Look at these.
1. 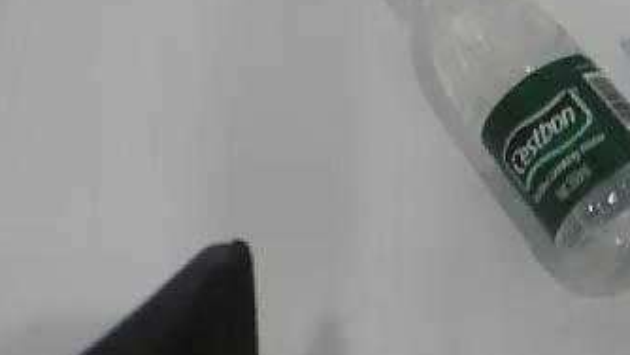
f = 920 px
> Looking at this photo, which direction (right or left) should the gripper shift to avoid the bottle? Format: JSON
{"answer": "left"}
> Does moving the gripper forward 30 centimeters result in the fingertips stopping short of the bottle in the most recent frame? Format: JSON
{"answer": false}
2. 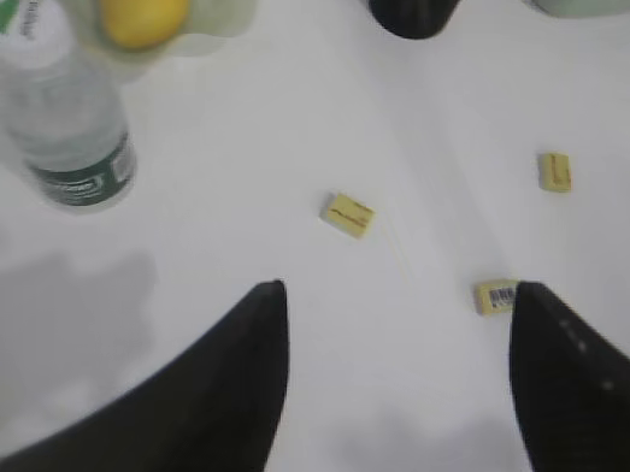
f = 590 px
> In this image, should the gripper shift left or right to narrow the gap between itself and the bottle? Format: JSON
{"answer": "left"}
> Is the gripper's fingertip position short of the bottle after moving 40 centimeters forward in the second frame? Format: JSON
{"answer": false}
